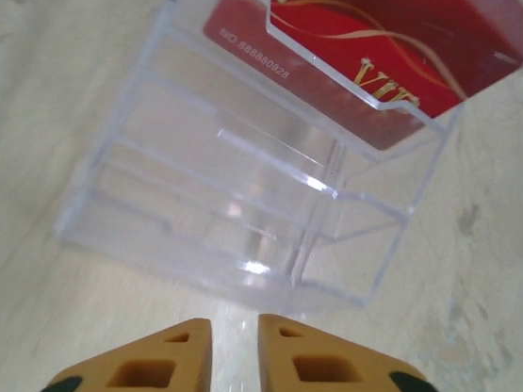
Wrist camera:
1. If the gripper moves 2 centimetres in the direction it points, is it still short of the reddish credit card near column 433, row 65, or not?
Yes.
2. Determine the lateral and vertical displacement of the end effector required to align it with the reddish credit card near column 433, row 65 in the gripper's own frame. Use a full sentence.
The alignment correction needed for the reddish credit card near column 433, row 65 in the gripper's frame is 6.3 centimetres to the right and 5.9 centimetres up.
